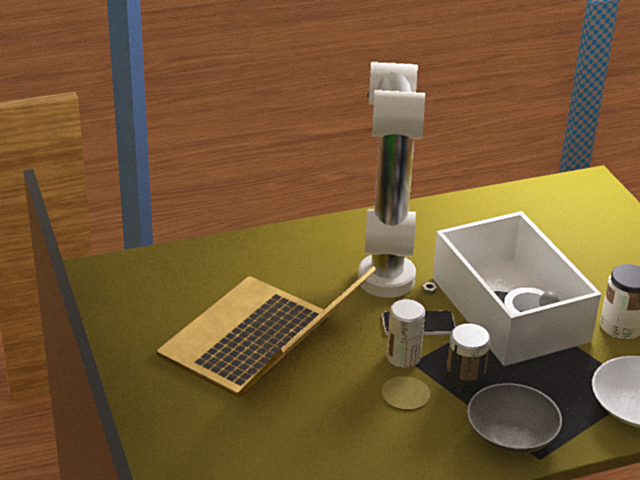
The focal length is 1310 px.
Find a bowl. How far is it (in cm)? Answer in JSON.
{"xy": [514, 418], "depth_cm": 239.7}
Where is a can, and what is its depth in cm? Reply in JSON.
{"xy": [467, 357], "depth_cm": 240.6}
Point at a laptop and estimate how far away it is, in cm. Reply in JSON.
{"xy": [246, 334], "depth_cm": 255.5}
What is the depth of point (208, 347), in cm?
252.2
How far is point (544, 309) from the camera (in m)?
2.477
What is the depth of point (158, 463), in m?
2.284
